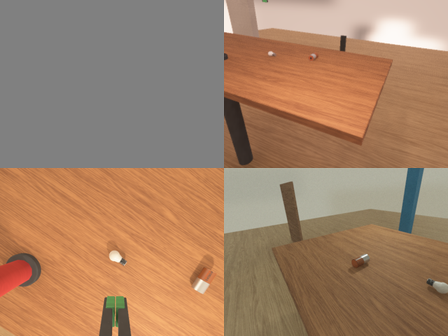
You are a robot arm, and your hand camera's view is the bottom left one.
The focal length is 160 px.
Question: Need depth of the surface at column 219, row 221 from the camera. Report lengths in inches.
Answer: 16.2in.

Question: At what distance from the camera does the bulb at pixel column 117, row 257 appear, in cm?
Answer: 40.9cm.

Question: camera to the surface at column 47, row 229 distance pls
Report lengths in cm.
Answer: 43.1cm.

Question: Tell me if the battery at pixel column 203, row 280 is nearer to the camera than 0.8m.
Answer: Yes.

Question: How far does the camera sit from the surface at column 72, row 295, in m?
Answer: 0.456m.

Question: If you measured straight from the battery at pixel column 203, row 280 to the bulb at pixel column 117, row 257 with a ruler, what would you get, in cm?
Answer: 22.2cm.

